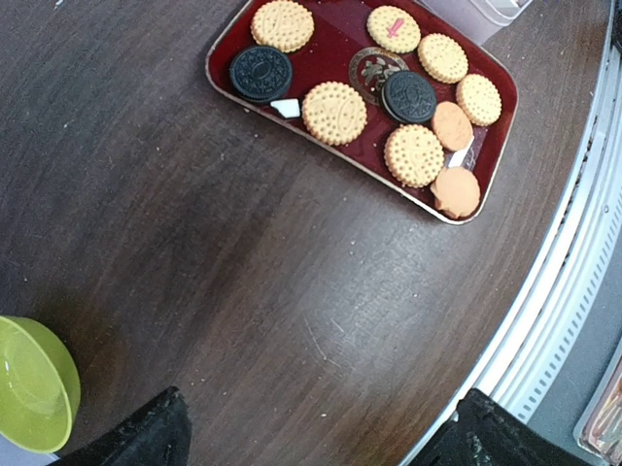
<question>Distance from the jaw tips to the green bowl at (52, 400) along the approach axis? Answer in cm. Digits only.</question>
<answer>5.3</answer>
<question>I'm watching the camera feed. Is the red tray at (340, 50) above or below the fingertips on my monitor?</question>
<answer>Above.</answer>
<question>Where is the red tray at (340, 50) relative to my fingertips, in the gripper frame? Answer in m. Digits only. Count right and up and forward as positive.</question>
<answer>[+0.013, +0.132, +0.210]</answer>
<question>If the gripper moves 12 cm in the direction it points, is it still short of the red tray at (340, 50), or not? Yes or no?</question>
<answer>Yes.</answer>
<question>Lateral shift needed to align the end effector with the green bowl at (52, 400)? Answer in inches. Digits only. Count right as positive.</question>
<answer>-8.9</answer>
